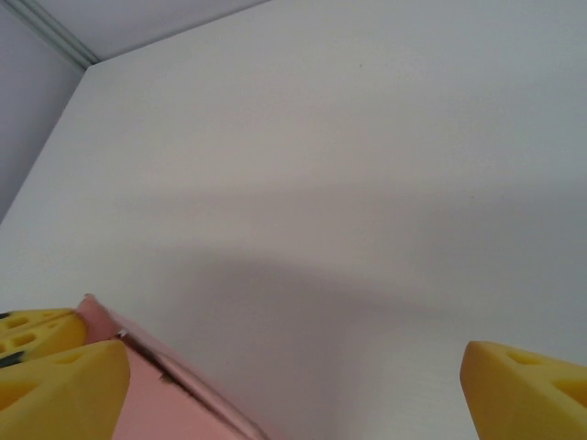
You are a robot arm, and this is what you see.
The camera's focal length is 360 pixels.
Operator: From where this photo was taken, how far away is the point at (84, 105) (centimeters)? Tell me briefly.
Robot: Around 64.1 cm.
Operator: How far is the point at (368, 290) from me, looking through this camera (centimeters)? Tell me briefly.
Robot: About 26.2 cm.
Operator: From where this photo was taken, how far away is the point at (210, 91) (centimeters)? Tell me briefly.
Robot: It's roughly 47.1 cm from the lens.
